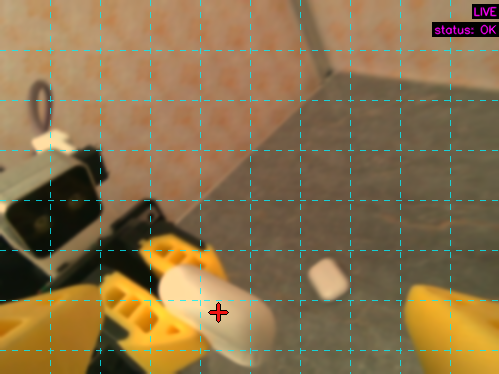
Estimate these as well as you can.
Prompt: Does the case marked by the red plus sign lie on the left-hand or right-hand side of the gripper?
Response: Left.

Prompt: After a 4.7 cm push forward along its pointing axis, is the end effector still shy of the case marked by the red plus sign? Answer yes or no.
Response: No.

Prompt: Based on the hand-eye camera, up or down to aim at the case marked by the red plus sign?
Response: Down.

